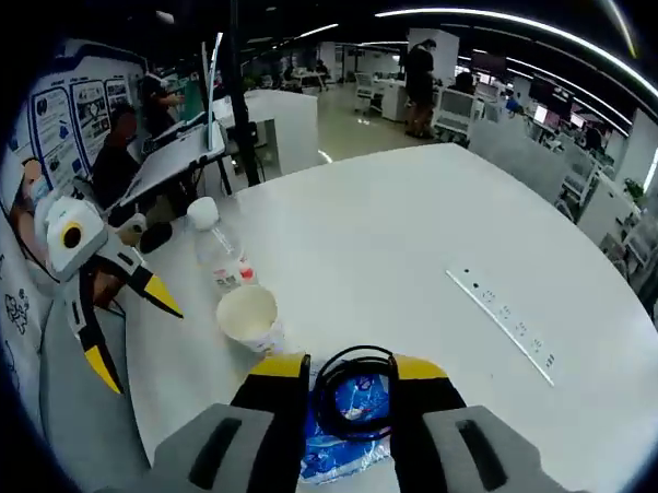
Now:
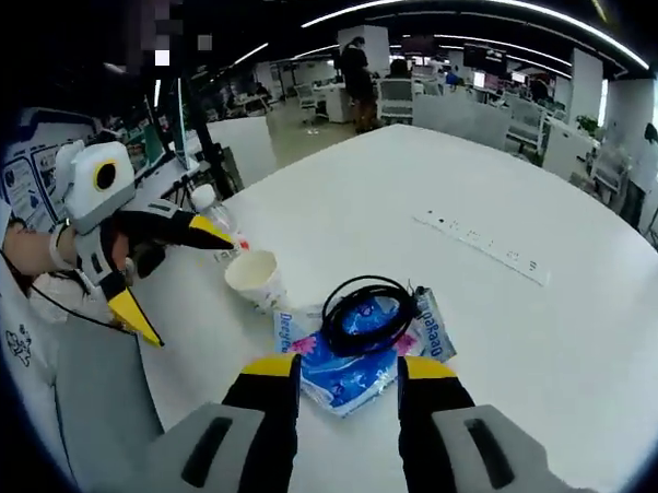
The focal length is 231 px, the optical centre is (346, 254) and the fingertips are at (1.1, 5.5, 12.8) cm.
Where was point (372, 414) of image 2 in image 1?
[348, 488]
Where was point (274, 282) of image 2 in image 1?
[270, 335]
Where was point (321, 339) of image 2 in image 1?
[311, 407]
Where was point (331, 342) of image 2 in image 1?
[319, 416]
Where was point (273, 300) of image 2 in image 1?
[267, 347]
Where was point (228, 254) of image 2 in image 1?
[227, 280]
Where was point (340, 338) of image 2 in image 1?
[329, 414]
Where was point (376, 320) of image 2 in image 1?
[372, 399]
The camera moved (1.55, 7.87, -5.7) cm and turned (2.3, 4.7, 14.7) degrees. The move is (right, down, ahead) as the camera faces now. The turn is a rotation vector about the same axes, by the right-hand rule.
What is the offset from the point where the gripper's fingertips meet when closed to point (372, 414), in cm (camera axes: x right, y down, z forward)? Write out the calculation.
Match in image 1: (348, 488)
Lens distortion: too large to triangulate
Estimated depth ≈ 20.8 cm
Right of the camera ≈ 2.8 cm
Down from the camera ≈ 17.5 cm
From the fingertips = (right, down, depth) - fingertips = (2.8, 17.5, 20.8) - (1.1, 5.5, 12.8) = (1.7, 12.0, 8.0) cm
Between the fingers? no
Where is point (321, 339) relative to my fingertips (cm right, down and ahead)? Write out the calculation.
Match in image 1: (311, 407)
Lens distortion: too large to triangulate
Estimated depth ≈ 26.1 cm
Right of the camera ≈ -3.0 cm
Down from the camera ≈ 10.0 cm
From the fingertips = (right, down, depth) - fingertips = (-3.0, 10.0, 26.1) - (1.1, 5.5, 12.8) = (-4.1, 4.5, 13.3) cm
Between the fingers? no
